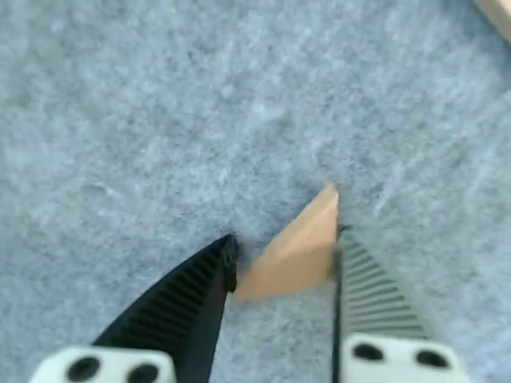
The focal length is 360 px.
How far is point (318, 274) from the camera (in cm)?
11.6
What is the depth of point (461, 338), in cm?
15.2
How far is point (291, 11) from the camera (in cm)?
8.6
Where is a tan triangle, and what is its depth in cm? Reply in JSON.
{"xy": [293, 251], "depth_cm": 11.1}
